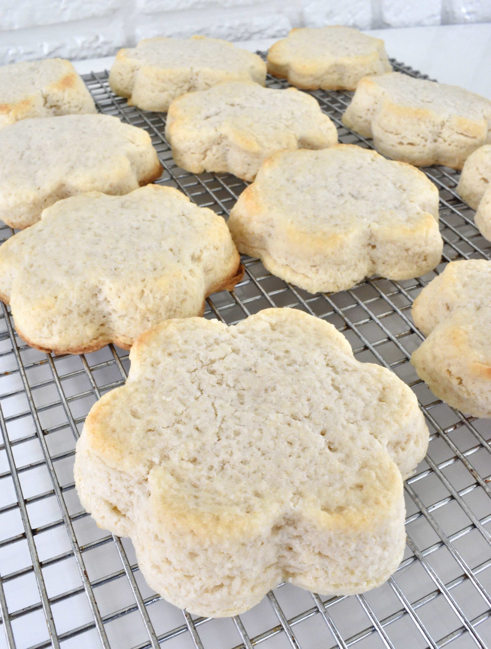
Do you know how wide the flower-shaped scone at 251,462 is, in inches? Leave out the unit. 3.1
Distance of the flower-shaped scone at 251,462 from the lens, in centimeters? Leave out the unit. 21.1
